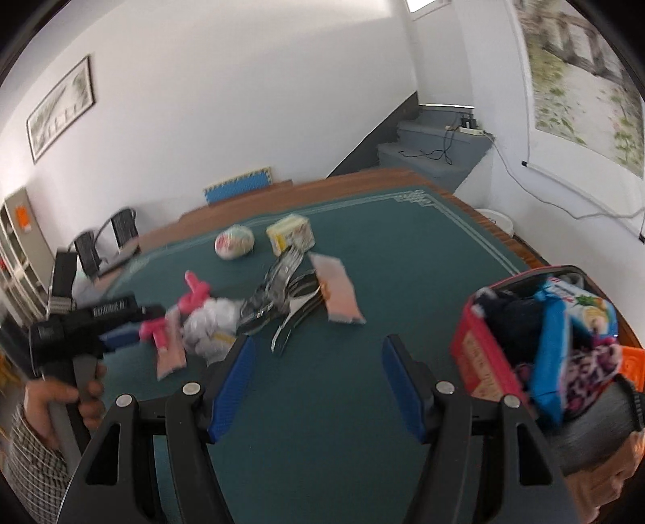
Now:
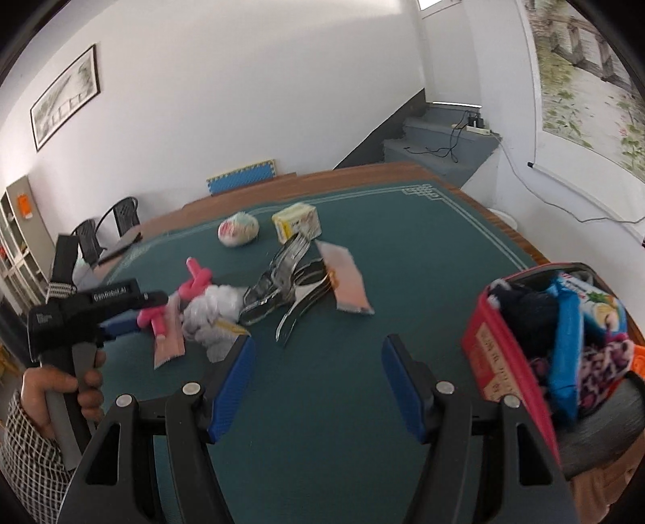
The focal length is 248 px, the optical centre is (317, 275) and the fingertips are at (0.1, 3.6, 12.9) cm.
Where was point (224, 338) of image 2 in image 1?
[222, 351]
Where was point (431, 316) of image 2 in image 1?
[421, 323]
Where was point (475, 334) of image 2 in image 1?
[462, 341]
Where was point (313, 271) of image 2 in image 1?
[306, 282]
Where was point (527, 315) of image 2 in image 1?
[511, 323]
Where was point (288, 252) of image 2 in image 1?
[282, 265]
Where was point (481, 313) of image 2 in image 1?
[467, 321]
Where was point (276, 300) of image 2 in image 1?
[271, 312]
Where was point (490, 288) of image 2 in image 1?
[476, 297]
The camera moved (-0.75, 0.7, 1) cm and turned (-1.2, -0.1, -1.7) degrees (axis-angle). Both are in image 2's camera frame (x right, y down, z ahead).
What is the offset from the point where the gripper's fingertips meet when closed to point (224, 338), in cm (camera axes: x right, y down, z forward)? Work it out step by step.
Match in image 1: (222, 351)
Lens distortion: small
With the camera's turn undone = (222, 351) rotated by (1.2, 0.1, 1.7) degrees = (221, 342)
Shift in y = 342 - 338 = 4 px, too small to triangulate
Depth ~ 20.6 cm
Right of the camera ~ -8.3 cm
Down from the camera ~ 5.7 cm
From the fingertips = (right, down, depth) - fingertips = (-8.3, 5.7, 20.6) - (0.1, 3.6, 12.9) = (-8.4, 2.1, 7.7) cm
Between the fingers? no
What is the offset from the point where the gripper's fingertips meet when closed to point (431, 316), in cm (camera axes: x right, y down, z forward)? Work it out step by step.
Match in image 1: (421, 323)
Lens distortion: too large to triangulate
Depth ~ 21.9 cm
Right of the camera ~ 11.0 cm
Down from the camera ~ 4.0 cm
From the fingertips = (right, down, depth) - fingertips = (11.0, 4.0, 21.9) - (0.1, 3.6, 12.9) = (10.9, 0.4, 9.0) cm
Between the fingers? no
